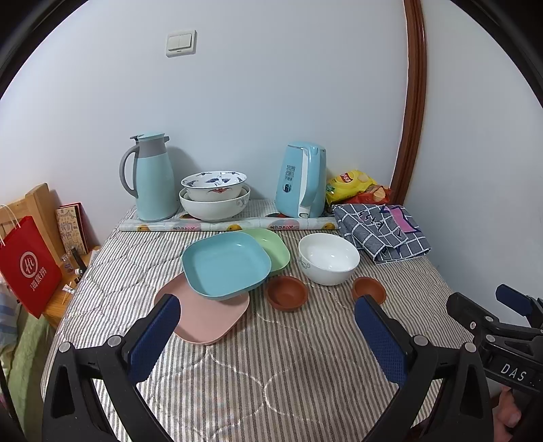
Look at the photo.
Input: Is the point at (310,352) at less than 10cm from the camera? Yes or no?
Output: no
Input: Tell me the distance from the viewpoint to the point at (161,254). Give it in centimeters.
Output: 42.6cm
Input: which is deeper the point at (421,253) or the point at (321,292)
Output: the point at (421,253)
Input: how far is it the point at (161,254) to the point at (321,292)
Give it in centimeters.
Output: 35.2cm
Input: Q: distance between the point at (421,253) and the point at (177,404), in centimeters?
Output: 64.0cm
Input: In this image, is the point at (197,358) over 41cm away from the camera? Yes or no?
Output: no
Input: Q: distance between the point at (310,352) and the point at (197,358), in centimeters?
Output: 16.6cm
